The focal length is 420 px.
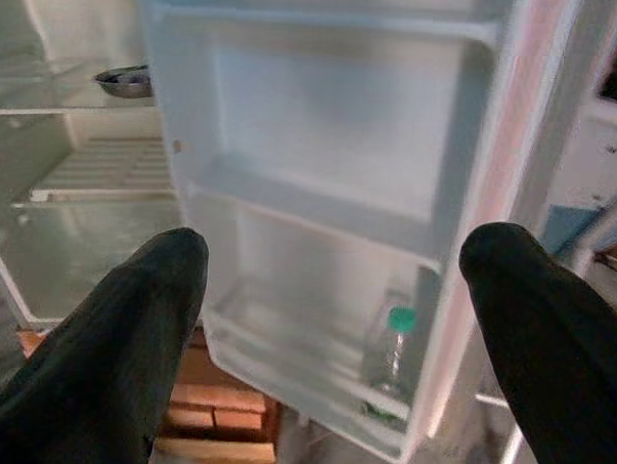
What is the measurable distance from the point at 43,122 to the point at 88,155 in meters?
0.099

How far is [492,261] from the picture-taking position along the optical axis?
0.298 feet

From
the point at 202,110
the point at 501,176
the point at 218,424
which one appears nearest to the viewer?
the point at 501,176

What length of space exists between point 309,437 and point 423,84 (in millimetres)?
770

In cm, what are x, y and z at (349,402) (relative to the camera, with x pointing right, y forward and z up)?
(5.4, 55.4, -22.4)

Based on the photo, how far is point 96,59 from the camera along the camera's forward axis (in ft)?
2.729

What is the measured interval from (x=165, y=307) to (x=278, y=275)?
1.735 ft

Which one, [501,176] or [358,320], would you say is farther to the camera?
[358,320]

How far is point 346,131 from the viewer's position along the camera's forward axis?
41.2 cm

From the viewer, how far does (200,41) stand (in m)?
0.409

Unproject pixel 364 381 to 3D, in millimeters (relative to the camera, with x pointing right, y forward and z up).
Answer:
(76, 564, -201)

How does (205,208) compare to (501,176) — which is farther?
(205,208)

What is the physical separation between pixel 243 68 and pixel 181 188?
14.8cm

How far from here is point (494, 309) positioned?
0.089 m

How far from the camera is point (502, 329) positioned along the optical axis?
0.279 feet

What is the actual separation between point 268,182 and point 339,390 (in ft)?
0.967

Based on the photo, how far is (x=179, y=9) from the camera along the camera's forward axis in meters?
0.362

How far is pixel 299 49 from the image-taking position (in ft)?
1.257

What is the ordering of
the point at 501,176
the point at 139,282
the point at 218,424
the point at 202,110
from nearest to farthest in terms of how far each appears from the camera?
the point at 139,282
the point at 501,176
the point at 202,110
the point at 218,424

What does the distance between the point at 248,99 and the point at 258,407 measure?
55.5 centimetres

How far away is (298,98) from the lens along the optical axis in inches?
16.55

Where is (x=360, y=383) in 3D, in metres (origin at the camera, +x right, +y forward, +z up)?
(0.069, 0.552, -0.199)
